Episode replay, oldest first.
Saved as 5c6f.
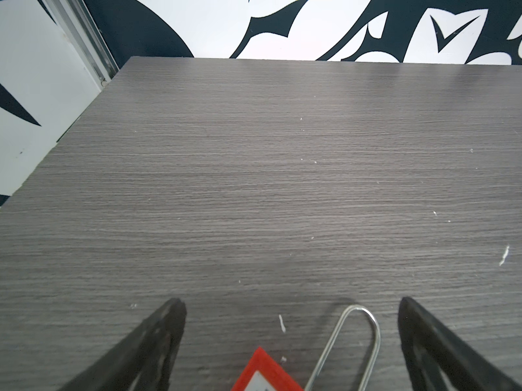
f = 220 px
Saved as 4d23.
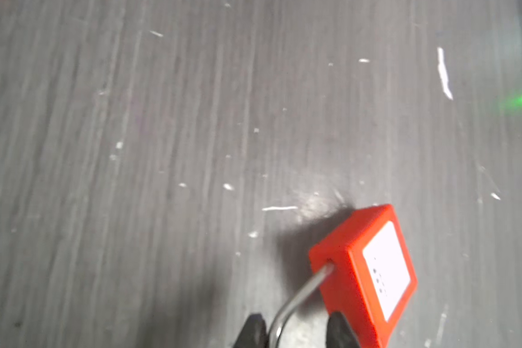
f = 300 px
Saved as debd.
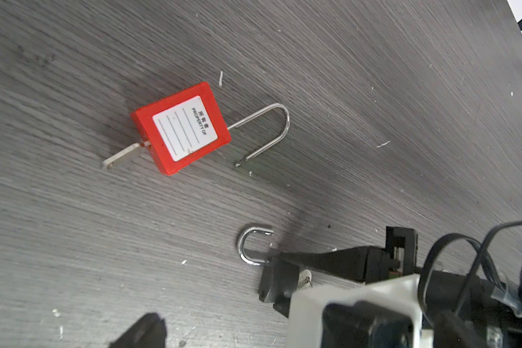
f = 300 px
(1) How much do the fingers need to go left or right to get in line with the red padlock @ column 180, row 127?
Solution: Maybe 6.5cm to the left.
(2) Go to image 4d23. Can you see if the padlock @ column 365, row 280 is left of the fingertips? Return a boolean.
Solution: false
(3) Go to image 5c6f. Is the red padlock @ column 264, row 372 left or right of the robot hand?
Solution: Left!
